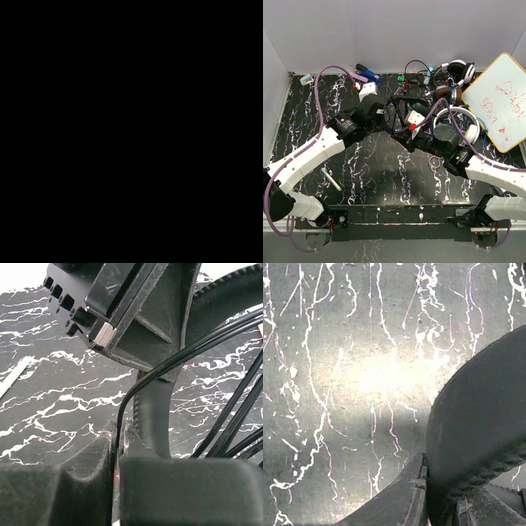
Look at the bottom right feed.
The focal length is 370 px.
The 3D distance between the spot at (459,270) and the spot at (359,378) comes to 15.4 cm.
The spot at (305,465) lies at roughly 34.4 cm from the camera.
The distance between the lens and the spot at (459,270) is 38.1 cm.
The spot at (383,324) sits 36.4 cm from the camera.
The estimated depth of the spot at (346,352) from the camera is 35.6 cm.
